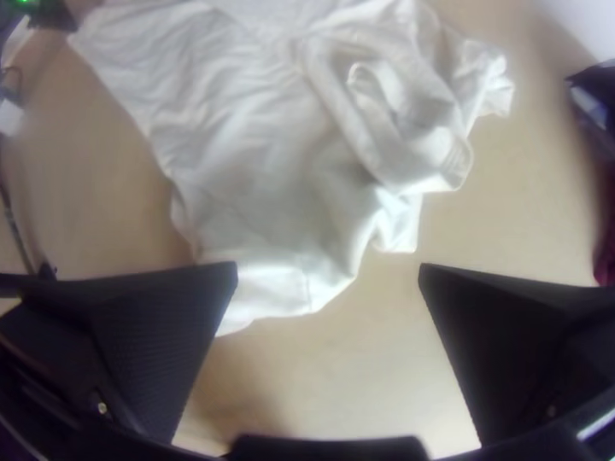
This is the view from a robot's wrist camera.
The t-shirt at pixel [261, 188] is how far from the camera? Answer in centimeters. A rough figure will do. Leave out the unit. 24
Camera-to-spot at pixel [544, 61] range? Answer in centimeters. A rough figure will do. Leave out the unit. 23
Camera-to-spot at pixel [250, 192] range? Answer in centimeters. A rough figure will do. Leave out the unit. 24
distance camera the spot at pixel [461, 327]
Answer in centimeters. A rough figure will do. Leave out the unit. 8
Need depth of the spot at pixel [102, 227] from the camera. Answer in centimeters. A rough figure will do. Leave out the unit. 25
